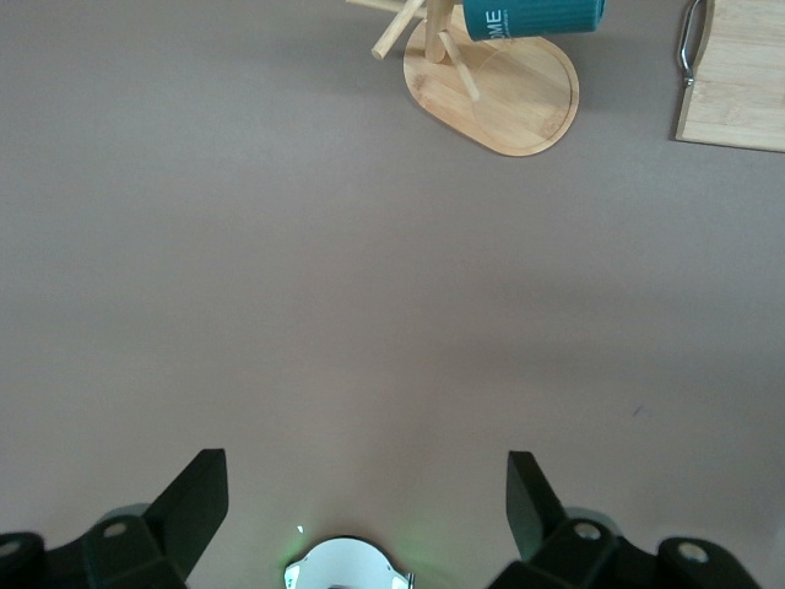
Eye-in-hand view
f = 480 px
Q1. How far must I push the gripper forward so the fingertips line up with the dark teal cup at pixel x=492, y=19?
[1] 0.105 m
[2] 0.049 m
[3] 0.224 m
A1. 3

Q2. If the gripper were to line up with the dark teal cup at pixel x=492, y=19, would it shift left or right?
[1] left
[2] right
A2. 2

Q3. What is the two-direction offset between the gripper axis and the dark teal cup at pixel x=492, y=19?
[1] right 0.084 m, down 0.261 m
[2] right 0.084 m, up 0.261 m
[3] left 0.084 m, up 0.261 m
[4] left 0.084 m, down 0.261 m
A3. 2

